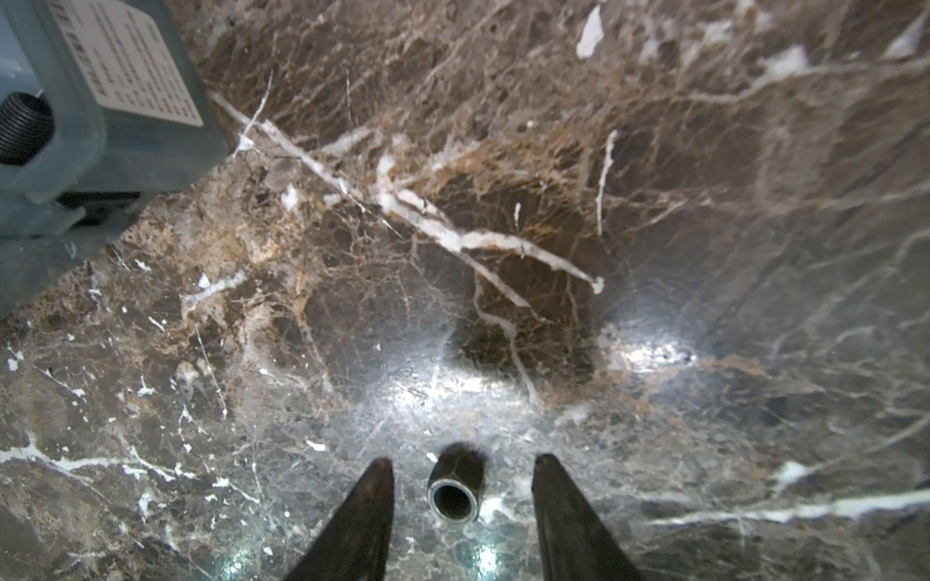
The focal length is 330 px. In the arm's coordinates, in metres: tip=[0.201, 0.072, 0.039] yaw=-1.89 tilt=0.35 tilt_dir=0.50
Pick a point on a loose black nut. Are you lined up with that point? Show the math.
Loose black nut: at (456, 487)
Where the gripper would land: (487, 409)
Gap right in the image ≈ -0.009 m
Gap up in the image ≈ -0.025 m
Image right, in the arm's axes = (cos(yaw), sin(yaw)) = (cos(-1.89), sin(-1.89)) = (-0.314, -0.949)
Image up, in the arm's axes = (-sin(yaw), cos(yaw)) = (0.949, -0.314)
Move = gap right × image right + gap up × image up = -0.009 × (-0.314, -0.949) + (-0.025) × (0.949, -0.314) = (-0.021, 0.016) m
New position = tip + move = (0.201, 0.072) + (-0.021, 0.016) = (0.180, 0.088) m
Length of the move = √((-0.021)² + 0.016²) = 0.026 m
Lined up (within 0.02 m)? 0.026 ≥ 0.02, so no
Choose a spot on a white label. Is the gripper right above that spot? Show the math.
White label: at (146, 66)
Where the gripper would land: (487, 409)
Gap right in the image ≈ -0.103 m
Gap up in the image ≈ 0.109 m
Image right, in the arm's axes = (cos(yaw), sin(yaw)) = (cos(-1.89), sin(-1.89)) = (-0.314, -0.949)
Image up, in the arm's axes = (-sin(yaw), cos(yaw)) = (0.949, -0.314)
Move = gap right × image right + gap up × image up = -0.103 × (-0.314, -0.949) + 0.109 × (0.949, -0.314) = (0.136, 0.064) m
New position = tip + move = (0.201, 0.072) + (0.136, 0.064) = (0.337, 0.136) m
Length of the move = √(0.136² + 0.064²) = 0.150 m
Lined up (within 0.02 m)? 0.150 ≥ 0.02, so no
